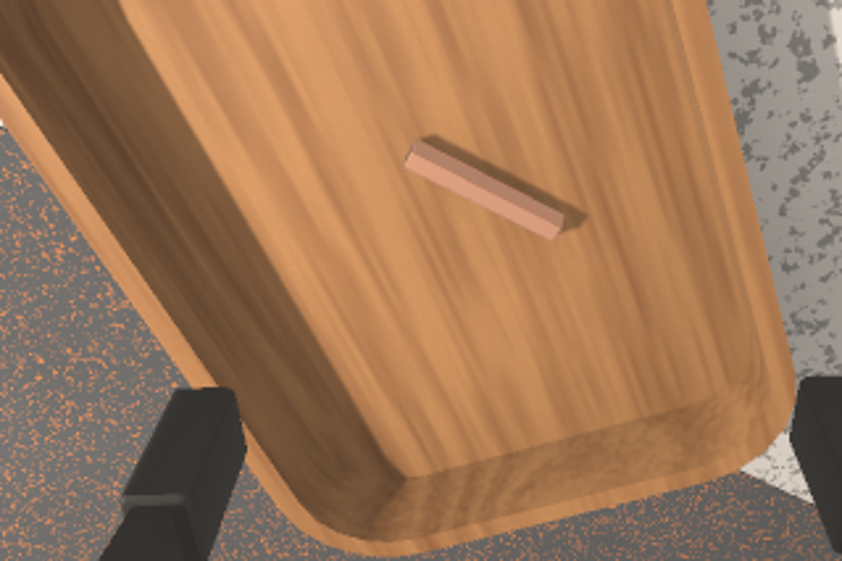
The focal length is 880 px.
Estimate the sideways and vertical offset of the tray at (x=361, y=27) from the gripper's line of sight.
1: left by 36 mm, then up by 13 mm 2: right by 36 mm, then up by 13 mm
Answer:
1: left by 36 mm, then up by 13 mm
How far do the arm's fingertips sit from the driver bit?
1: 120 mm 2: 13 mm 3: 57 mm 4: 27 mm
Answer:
1: 120 mm
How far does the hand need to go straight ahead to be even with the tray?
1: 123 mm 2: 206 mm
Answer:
1: 123 mm
